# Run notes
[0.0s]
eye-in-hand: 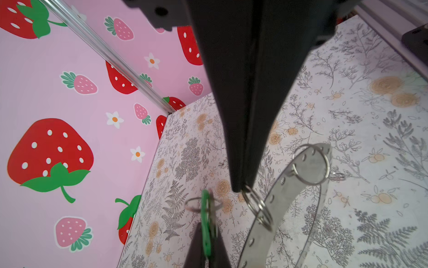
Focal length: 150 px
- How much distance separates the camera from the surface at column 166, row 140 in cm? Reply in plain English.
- The depth is 64.1 centimeters.
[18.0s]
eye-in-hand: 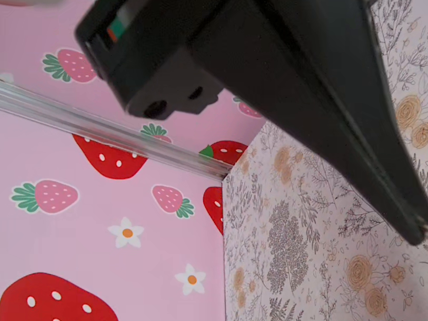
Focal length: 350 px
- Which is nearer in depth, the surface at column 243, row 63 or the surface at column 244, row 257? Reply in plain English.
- The surface at column 243, row 63 is in front.
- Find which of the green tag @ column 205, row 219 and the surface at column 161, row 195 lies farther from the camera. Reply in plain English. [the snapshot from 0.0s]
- The surface at column 161, row 195, by depth.
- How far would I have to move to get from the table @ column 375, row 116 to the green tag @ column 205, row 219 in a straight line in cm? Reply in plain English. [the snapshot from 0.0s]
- I get 34.6 centimeters.
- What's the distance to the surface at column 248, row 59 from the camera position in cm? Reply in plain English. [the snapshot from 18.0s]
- 9.2 centimeters from the camera.
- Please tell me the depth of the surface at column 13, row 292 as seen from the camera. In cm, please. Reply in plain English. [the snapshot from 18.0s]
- Approximately 59.1 centimeters.
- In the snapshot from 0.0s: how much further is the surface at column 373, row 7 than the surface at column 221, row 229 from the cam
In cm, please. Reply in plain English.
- The gap is 8.5 centimeters.
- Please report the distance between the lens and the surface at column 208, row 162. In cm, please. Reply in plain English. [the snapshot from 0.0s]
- Close to 43.7 centimeters.
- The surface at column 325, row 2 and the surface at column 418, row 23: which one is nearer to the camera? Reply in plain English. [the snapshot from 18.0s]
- The surface at column 325, row 2 is closer.
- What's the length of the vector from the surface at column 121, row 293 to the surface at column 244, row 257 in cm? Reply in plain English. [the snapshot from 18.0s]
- It's about 21.8 centimeters.
